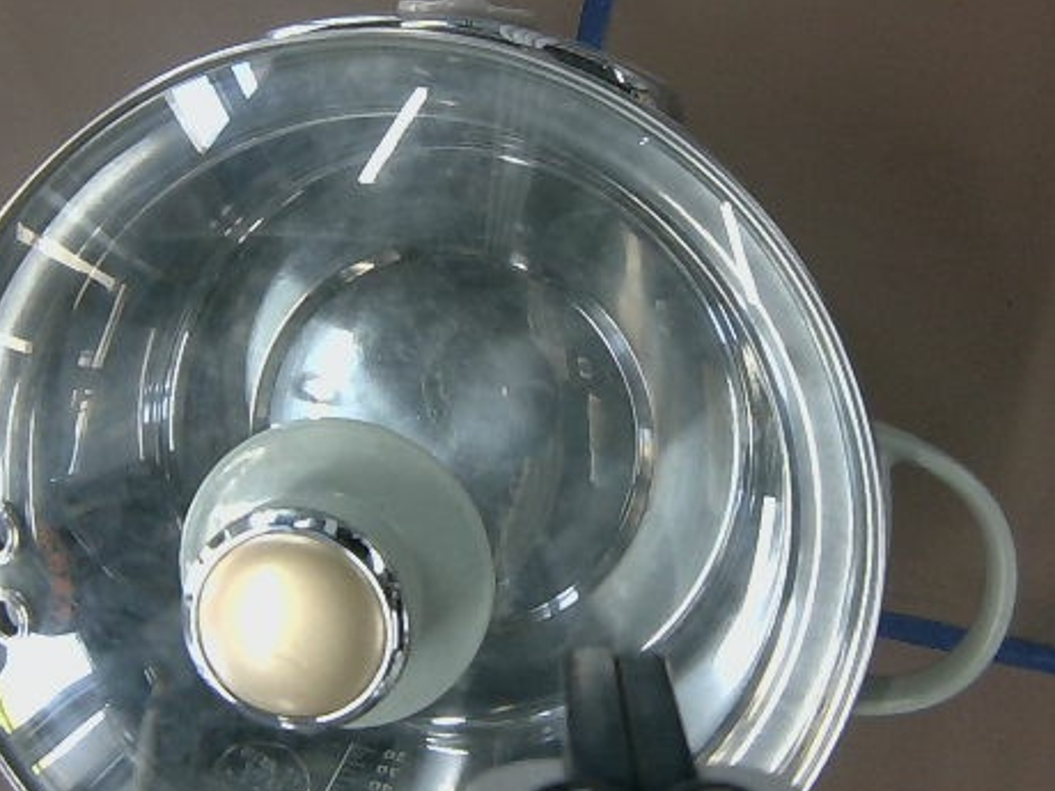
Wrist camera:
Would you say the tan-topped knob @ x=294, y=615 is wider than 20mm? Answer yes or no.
yes
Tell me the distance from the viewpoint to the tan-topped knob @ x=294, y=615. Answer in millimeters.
201
